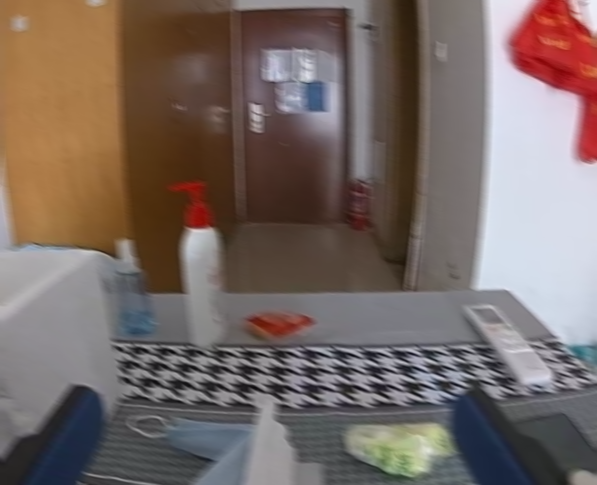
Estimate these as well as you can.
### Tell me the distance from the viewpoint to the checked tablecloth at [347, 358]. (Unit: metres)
0.48 m

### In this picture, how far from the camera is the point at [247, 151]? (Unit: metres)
3.89 m

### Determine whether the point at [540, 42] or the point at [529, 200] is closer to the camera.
the point at [540, 42]

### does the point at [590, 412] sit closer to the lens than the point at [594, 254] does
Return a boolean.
true

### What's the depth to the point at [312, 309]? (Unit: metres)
0.61 m

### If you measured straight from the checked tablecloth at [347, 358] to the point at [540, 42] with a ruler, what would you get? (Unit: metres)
1.20 m

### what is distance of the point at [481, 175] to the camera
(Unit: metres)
1.37 m

